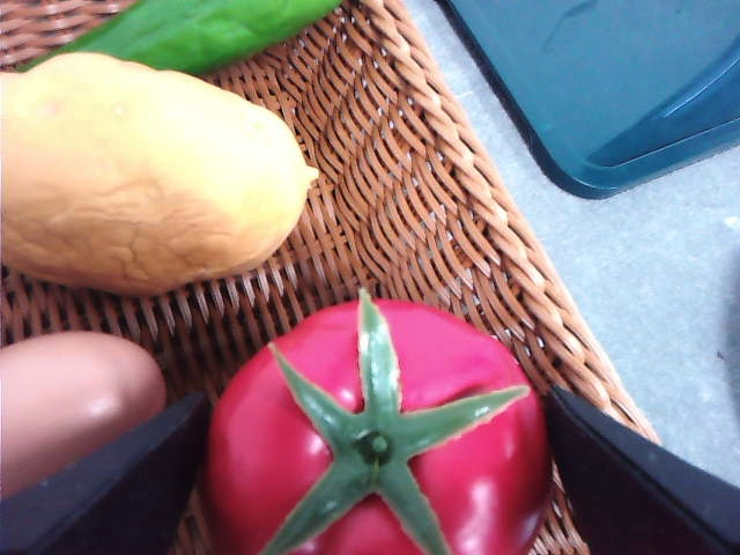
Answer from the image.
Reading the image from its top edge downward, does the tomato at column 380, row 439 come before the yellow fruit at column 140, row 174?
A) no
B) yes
A) no
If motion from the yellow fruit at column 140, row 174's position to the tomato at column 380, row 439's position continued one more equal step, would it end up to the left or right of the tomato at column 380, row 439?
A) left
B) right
B) right
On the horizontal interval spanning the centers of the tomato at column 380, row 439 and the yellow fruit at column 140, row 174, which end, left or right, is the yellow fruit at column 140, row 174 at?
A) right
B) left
B) left
